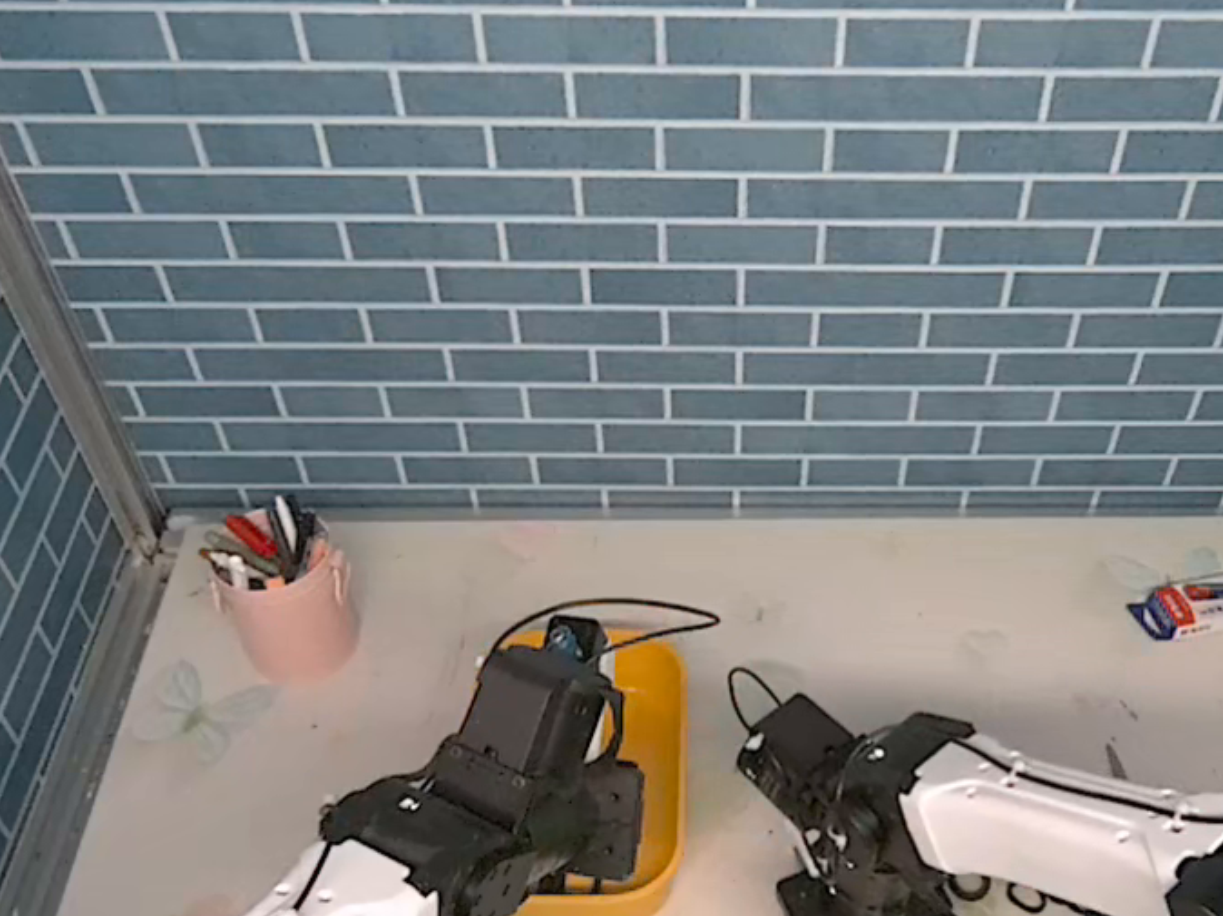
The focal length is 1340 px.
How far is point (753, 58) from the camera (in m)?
0.935
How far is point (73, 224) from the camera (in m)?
1.035
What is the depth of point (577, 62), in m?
0.935
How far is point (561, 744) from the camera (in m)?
0.670
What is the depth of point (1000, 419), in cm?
119.1
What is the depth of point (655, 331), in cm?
111.3
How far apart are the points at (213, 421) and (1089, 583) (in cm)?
80.2
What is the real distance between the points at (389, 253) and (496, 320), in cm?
10.1
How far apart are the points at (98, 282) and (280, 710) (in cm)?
37.2
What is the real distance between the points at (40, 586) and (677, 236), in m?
0.598
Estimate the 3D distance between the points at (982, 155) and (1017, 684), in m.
0.420
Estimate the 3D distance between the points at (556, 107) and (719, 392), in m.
0.285
